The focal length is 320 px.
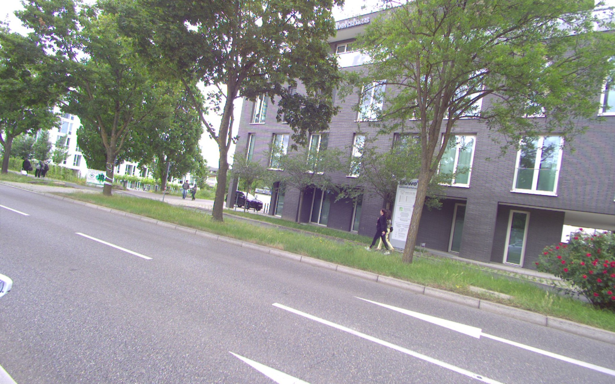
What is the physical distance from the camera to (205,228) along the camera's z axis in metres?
10.2

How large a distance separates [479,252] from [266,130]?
16.7m

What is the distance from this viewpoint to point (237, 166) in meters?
21.6

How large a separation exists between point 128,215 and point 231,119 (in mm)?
5430

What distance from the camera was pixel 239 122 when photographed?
26.6 m

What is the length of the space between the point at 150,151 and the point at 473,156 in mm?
31443

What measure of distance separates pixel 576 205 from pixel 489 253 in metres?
3.93

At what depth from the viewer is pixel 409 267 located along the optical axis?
7.64 m

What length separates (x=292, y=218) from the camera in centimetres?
2227

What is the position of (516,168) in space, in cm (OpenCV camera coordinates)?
(987, -146, 1503)

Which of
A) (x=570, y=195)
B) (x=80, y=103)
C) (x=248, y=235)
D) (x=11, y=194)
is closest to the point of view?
(x=248, y=235)

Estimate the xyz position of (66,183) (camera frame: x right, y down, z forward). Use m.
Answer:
(-21.22, -1.42, 27.62)

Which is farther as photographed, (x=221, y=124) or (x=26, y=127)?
(x=26, y=127)

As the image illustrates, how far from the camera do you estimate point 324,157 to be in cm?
1867

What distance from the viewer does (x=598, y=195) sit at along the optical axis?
13.1 meters

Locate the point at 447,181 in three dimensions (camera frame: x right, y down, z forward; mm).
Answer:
(6244, -835, 14199)

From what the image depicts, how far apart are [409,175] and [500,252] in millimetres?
7619

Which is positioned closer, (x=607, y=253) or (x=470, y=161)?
(x=607, y=253)

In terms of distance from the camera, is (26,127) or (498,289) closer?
(498,289)

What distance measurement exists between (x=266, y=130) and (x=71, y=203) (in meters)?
13.9

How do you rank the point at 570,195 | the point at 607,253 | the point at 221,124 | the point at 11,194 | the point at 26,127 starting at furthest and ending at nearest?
the point at 26,127, the point at 11,194, the point at 570,195, the point at 221,124, the point at 607,253

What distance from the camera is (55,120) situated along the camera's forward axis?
85.3ft

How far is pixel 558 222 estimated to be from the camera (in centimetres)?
1487
